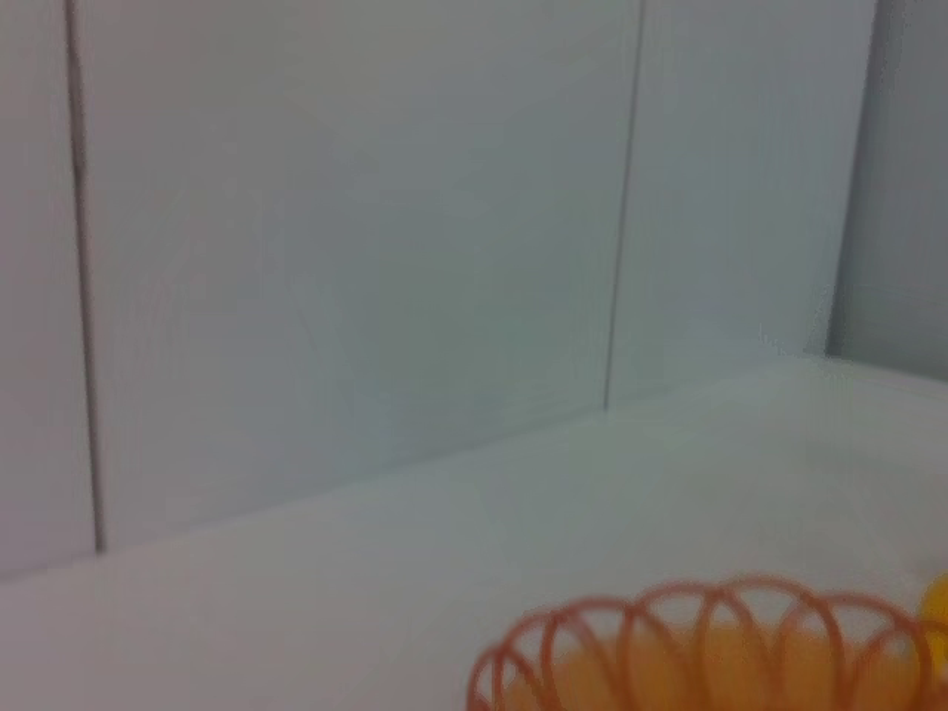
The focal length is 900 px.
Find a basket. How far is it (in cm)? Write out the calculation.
Location: (837, 651)
Edge pixels: (499, 643), (928, 643)
Span in the image = 928 − 499 = 429 px
Real span ≈ 15.2 cm
Distance = focal length × real span ÷ span in the image = 900 × 15.2 ÷ 429 = 31.9 cm
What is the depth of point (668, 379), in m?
0.746
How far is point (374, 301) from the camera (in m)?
0.510
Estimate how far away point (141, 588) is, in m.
0.406
